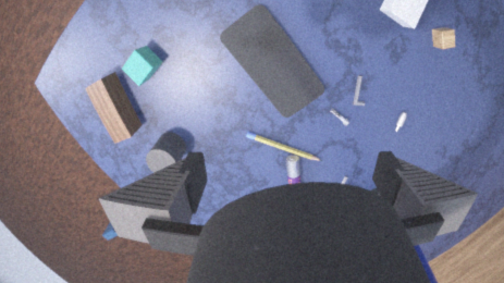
The horizontal and vertical correction to target the battery at (293, 169) is 2.3 cm to the right and 15.6 cm down.
The TCP reaches the block at (142, 64) after a tool-frame translation of 18.2 cm to the left, 1.7 cm up and 19.0 cm forward.
The planar move that aligns the end effector with the phone at (272, 61) is 1.0 cm to the left and 0.9 cm up.
